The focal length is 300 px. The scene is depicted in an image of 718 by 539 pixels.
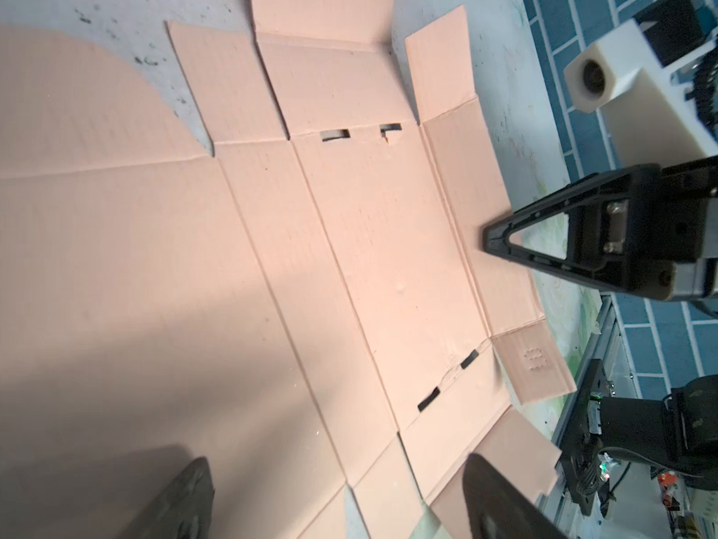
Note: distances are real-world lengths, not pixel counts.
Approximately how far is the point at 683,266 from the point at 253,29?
233 mm

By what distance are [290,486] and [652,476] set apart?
0.784 m

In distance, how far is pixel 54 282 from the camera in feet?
0.257

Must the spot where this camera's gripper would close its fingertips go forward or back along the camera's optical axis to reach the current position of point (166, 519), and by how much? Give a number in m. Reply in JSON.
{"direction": "back", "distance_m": 0.028}

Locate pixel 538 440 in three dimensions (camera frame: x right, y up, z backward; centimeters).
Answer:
(12.9, -11.7, -22.2)

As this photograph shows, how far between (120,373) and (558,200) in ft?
0.754

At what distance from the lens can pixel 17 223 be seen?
7.6 cm

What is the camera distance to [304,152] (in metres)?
0.152

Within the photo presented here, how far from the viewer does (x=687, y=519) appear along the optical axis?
0.676 metres

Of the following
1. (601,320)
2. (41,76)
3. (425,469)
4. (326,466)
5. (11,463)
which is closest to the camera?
(11,463)

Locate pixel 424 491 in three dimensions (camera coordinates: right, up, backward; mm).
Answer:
(36, -115, -163)

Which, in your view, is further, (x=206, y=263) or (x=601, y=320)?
(x=601, y=320)

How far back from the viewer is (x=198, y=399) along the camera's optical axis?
0.316 ft

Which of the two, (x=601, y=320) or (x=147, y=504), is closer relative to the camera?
(x=147, y=504)

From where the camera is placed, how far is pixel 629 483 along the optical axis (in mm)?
470

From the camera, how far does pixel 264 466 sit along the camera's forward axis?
107 millimetres

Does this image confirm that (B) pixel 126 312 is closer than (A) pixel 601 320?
Yes

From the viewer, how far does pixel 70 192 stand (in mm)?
86

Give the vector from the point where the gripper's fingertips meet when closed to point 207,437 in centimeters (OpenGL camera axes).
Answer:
(-4.3, 0.5, -0.7)

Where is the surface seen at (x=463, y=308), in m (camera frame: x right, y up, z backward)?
(0.075, -0.028, -0.225)

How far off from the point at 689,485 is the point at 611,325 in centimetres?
51.4

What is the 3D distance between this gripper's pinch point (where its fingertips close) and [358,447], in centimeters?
5.4

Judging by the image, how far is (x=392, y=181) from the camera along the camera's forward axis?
0.196 metres

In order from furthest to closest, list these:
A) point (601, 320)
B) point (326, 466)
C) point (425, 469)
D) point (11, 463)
point (601, 320) > point (425, 469) > point (326, 466) > point (11, 463)

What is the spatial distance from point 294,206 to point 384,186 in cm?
6.9

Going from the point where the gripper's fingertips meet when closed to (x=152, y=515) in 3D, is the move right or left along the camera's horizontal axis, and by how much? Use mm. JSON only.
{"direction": "left", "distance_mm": 40}

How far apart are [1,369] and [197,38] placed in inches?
5.00
